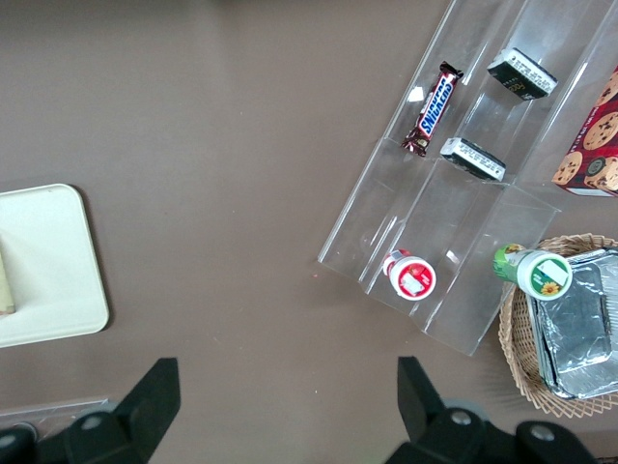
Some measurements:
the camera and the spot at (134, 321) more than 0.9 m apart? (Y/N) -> N
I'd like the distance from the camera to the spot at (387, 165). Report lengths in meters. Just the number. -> 0.593
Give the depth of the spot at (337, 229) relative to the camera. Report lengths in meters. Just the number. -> 0.605
